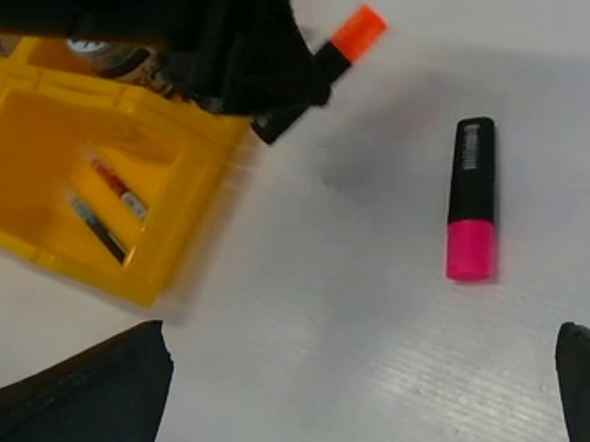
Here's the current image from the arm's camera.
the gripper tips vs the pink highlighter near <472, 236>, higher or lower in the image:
Lower
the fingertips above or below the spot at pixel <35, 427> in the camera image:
Above
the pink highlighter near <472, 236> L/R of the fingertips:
Right
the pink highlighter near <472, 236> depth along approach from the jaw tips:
176 mm
